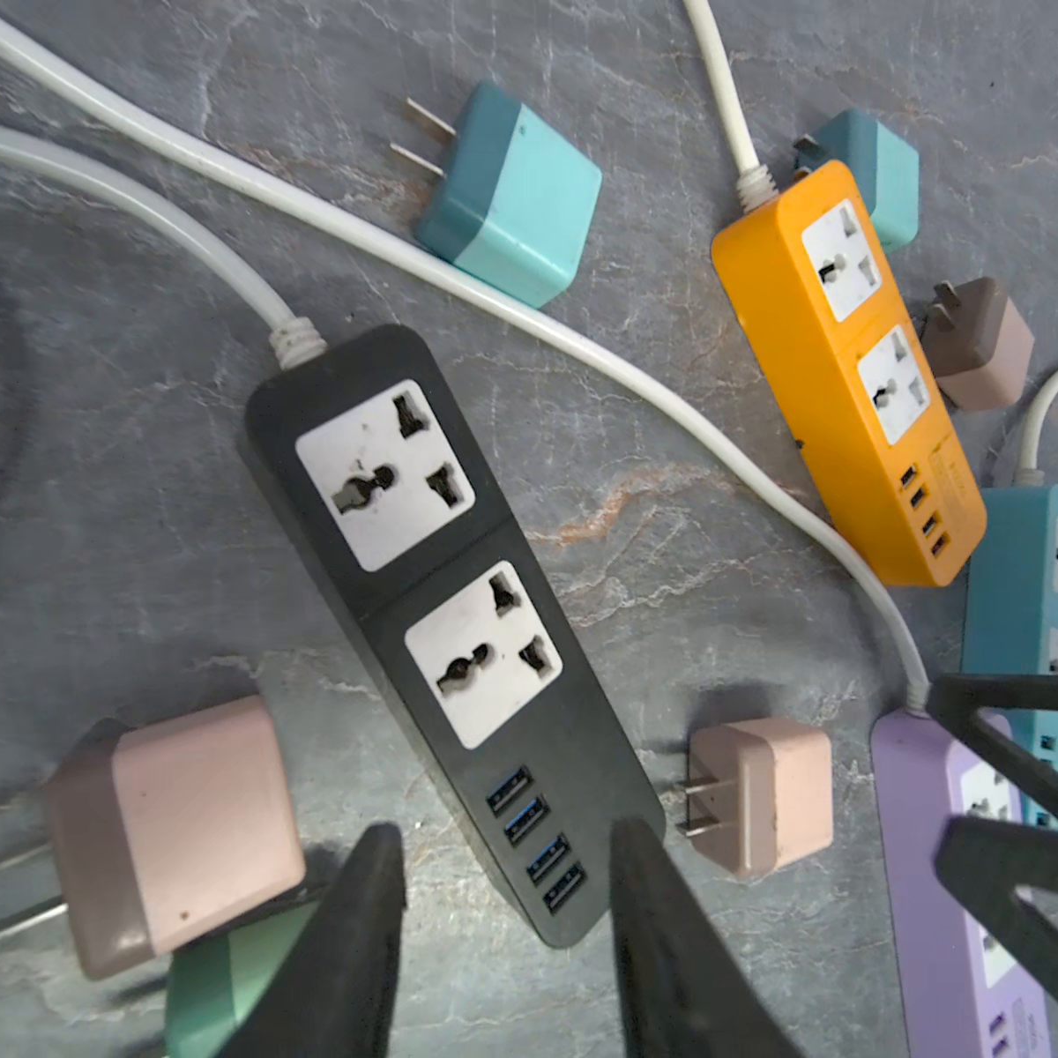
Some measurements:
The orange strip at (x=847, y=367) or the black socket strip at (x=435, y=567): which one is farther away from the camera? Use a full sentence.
Of the orange strip at (x=847, y=367) and the black socket strip at (x=435, y=567), the one with the larger depth is the orange strip.
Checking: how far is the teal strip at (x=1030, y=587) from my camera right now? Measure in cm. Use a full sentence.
The teal strip at (x=1030, y=587) sits 27.6 centimetres from the camera.
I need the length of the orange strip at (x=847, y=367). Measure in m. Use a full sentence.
The real-world length of the orange strip at (x=847, y=367) comes to approximately 0.154 metres.
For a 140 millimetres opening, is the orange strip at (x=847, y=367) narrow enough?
Yes.
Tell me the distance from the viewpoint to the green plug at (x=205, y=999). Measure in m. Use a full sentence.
The distance from the camera to the green plug at (x=205, y=999) is 0.132 metres.
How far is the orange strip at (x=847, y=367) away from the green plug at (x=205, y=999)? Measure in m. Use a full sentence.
In the real scene, the orange strip at (x=847, y=367) and the green plug at (x=205, y=999) are separated by 0.261 metres, point to point.
